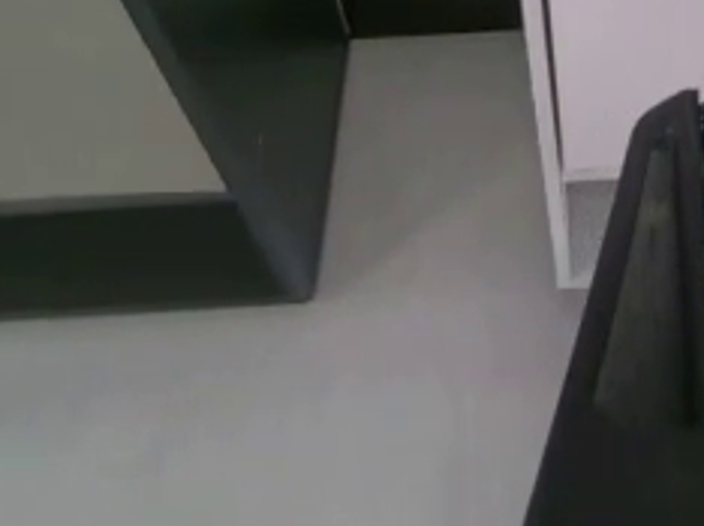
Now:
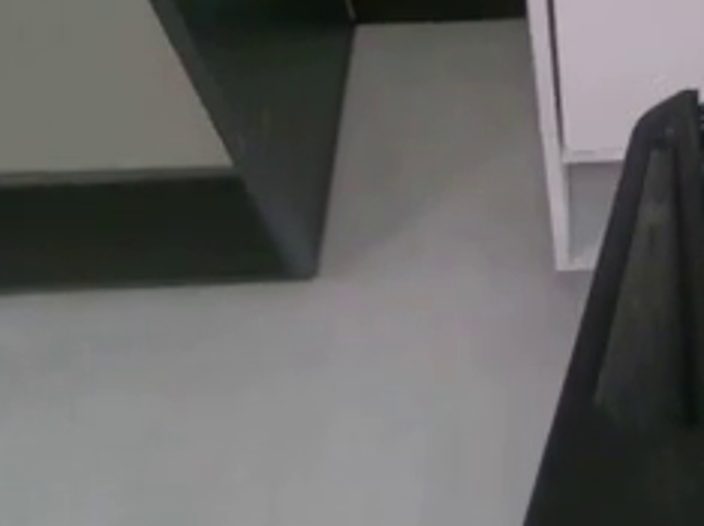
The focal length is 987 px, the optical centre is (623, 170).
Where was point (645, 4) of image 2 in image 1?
[645, 22]
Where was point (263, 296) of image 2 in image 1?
[260, 319]
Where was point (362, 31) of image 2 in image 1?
[356, 46]
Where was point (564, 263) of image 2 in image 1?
[565, 280]
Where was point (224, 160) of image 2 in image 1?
[216, 184]
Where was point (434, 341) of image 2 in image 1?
[435, 363]
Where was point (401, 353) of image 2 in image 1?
[401, 375]
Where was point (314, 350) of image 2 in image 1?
[312, 374]
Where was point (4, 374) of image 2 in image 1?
out of view
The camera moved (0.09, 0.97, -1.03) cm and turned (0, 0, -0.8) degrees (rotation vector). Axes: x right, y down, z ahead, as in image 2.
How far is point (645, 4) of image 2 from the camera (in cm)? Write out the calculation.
Match in image 1: (645, 22)
Lens distortion: small
Without the rotation = (645, 22) rotated by (0, 0, 0.8) degrees = (647, 22)
Disparity in y = 22 - 4 = 18 px
Pixels from centre = 22 - 170 = -148 px
Depth = (focal length · move down - pixels from centre · move ahead) / disparity = (987 · 0.97 - (-148) · (-1.03)) / 18 = (957.39 - 152.44) / 18 = 804.95 / 18 = 44.7 cm
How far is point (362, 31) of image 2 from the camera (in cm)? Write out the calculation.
Match in image 1: (356, 46)
Lens distortion: small
Without the rotation = (356, 46) rotated by (0, 0, 0.8) degrees = (358, 42)
Disparity in y = 42 - 31 = 11 px
Pixels from centre = 42 - 170 = -128 px
Depth = (focal length · move down - pixels from centre · move ahead) / disparity = (987 · 0.97 - (-128) · (-1.03)) / 11 = (957.39 - 131.84) / 11 = 825.55 / 11 = 75.0 cm
